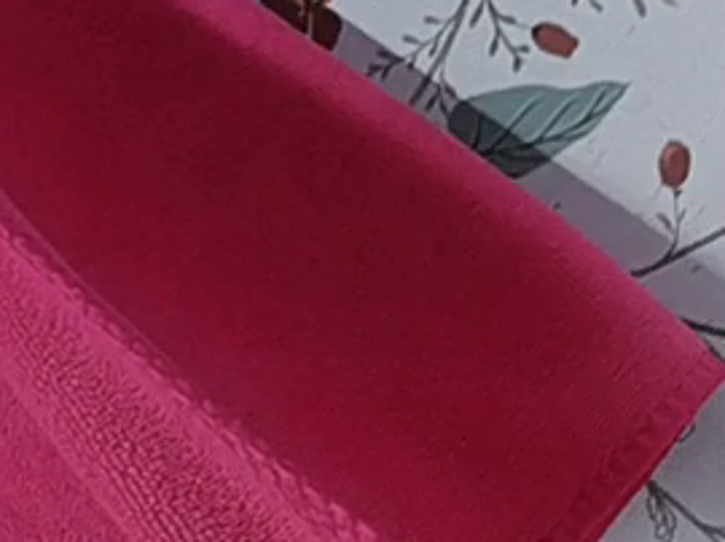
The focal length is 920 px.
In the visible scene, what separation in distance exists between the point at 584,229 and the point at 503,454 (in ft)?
0.136

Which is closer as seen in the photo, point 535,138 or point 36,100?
point 535,138

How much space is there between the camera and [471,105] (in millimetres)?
162

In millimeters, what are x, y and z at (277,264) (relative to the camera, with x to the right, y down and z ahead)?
(-15, -1, 167)

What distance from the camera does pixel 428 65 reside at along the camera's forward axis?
16.4cm

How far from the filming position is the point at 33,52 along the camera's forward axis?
0.184m

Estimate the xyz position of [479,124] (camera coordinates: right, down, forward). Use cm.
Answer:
(2.1, -2.6, 16.2)

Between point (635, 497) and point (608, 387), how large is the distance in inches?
0.95

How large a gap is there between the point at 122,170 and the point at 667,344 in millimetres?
108

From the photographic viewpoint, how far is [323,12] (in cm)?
17.1

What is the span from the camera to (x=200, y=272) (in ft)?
0.563

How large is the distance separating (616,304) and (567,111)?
35 millimetres

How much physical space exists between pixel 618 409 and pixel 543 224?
1.35 inches

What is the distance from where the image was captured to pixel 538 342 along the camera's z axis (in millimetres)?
151

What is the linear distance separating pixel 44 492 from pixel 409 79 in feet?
0.399

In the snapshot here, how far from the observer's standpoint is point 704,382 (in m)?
0.148

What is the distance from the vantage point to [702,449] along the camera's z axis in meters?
0.152

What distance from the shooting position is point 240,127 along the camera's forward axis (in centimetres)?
16.9

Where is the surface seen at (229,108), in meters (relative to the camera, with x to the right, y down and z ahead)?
(-0.025, -0.030, 0.170)

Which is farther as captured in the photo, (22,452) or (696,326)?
(22,452)

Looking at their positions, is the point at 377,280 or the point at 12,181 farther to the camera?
the point at 12,181
